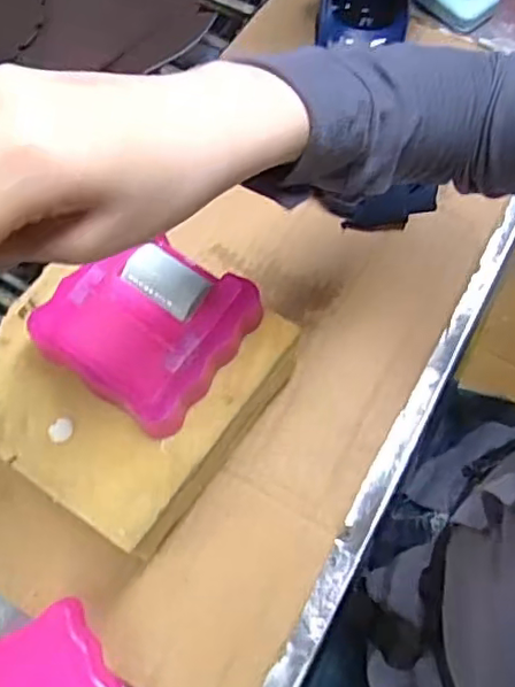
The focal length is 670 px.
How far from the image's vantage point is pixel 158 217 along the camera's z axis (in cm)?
23.2

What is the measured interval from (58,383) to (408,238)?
310mm

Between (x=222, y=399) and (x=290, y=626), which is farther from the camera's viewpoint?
(x=290, y=626)

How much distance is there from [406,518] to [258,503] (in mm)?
118

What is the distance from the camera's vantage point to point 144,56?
0.69 meters

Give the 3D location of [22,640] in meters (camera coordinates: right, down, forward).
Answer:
(-0.159, 0.199, 0.474)

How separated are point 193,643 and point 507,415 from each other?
29.9cm

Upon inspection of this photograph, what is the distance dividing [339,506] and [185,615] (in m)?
0.13

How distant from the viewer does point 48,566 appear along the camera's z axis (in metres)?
0.49

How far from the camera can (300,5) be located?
0.65 metres

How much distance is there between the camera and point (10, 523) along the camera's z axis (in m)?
0.50

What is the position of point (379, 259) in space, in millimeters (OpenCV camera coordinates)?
(104, -73, 565)

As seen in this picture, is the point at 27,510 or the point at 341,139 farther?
the point at 27,510

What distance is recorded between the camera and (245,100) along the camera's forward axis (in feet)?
0.82

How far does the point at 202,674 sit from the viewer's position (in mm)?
471

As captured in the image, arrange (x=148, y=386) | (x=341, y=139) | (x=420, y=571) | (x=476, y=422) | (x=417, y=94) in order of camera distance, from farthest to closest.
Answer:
(x=476, y=422)
(x=420, y=571)
(x=148, y=386)
(x=417, y=94)
(x=341, y=139)

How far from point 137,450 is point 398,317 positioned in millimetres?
252

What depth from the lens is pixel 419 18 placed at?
0.64 metres

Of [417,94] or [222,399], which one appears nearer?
[417,94]

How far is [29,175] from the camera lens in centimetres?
19.3

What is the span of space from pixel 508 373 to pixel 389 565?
890mm

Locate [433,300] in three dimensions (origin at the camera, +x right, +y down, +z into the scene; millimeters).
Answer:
(147, -37, 557)

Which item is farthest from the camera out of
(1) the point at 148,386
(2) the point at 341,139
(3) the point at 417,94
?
(1) the point at 148,386
